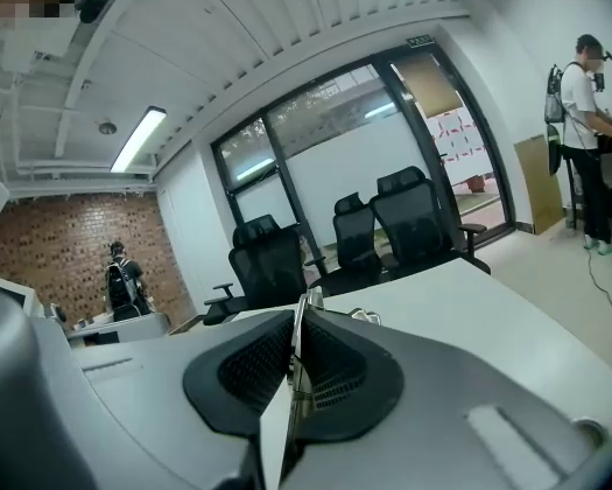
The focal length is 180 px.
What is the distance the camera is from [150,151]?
6.584 feet

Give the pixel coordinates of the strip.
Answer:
(300, 313)

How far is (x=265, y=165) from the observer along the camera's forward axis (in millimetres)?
2179

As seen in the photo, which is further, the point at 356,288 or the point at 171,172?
the point at 171,172

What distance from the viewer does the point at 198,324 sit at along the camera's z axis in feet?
8.542

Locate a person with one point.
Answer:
(588, 128)

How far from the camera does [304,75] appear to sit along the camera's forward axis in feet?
5.215

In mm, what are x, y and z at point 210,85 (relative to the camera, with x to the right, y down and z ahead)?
(-1149, -1902, 1439)

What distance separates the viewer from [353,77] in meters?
1.605

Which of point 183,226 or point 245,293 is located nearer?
point 245,293

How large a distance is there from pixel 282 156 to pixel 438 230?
1.912 meters

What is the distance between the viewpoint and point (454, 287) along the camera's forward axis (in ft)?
1.186

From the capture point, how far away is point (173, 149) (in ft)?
6.743

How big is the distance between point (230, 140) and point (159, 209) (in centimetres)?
179.8

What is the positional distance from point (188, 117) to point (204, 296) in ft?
9.133

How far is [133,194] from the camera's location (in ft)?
6.852

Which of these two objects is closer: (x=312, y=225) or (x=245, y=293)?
(x=245, y=293)

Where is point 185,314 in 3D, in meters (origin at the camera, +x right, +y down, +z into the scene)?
(-2.013, 1.230, 2.556)

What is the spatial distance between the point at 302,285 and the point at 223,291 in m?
1.840
